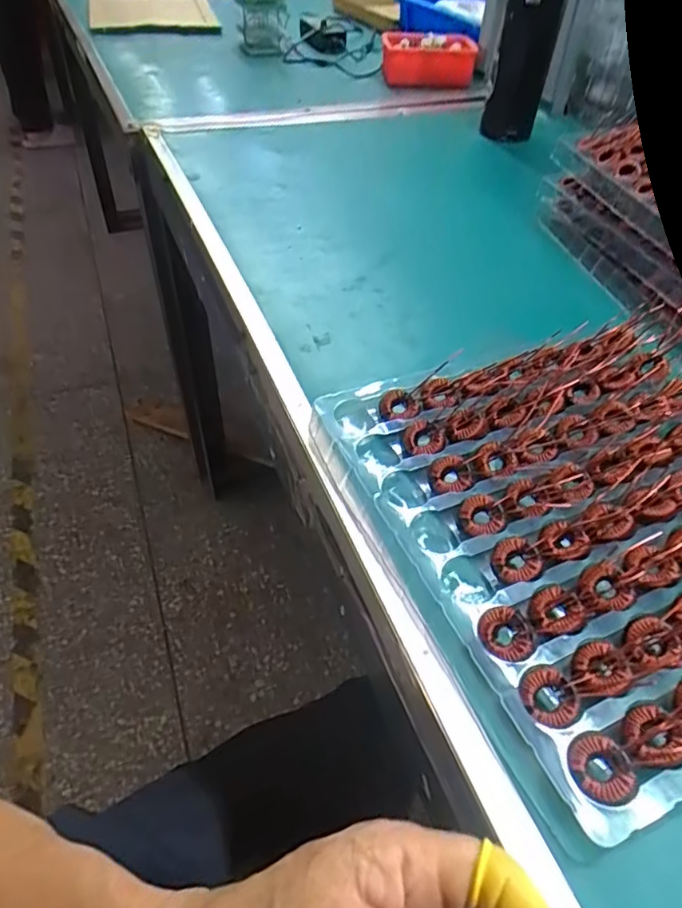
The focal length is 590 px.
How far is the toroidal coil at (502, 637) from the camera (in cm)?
29.3
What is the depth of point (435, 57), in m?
0.986
